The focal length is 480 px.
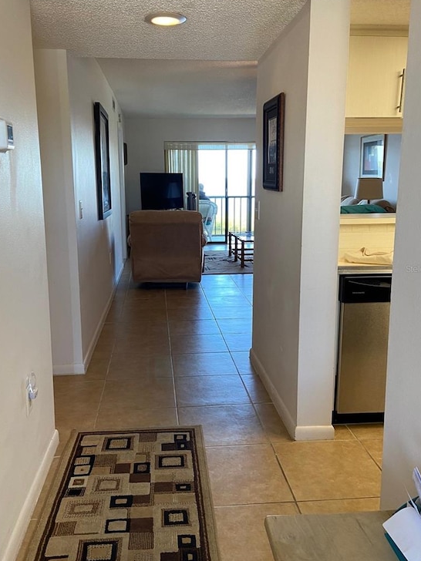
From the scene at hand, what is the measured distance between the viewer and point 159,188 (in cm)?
839

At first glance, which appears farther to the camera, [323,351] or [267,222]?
[267,222]

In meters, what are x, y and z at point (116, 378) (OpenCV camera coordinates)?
(-0.64, 0.68, 3.33)

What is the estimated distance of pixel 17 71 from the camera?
188cm

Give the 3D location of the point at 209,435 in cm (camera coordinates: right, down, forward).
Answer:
(-1, 83, 263)

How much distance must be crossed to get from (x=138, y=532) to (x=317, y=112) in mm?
1947

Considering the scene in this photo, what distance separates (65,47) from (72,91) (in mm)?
362

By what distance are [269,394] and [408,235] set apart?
1.89 m

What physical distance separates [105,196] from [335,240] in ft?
9.49

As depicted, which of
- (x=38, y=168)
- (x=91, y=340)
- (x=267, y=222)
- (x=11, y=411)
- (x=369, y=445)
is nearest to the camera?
(x=11, y=411)

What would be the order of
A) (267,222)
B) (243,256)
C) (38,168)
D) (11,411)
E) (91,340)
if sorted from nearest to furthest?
(11,411) < (38,168) < (267,222) < (91,340) < (243,256)

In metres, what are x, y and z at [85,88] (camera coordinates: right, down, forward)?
(-0.97, -1.49, 3.70)

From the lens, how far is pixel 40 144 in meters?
3.09

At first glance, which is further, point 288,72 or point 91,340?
point 91,340

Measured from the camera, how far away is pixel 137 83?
17.3 ft

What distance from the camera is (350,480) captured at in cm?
225

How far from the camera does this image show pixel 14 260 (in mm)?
1803

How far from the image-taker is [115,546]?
71.4 inches

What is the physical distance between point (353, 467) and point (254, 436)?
53 centimetres

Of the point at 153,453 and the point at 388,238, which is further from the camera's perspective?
the point at 388,238

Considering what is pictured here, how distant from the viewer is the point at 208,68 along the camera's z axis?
4531mm

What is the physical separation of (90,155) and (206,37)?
160 centimetres

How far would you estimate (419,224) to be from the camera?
53.3 inches
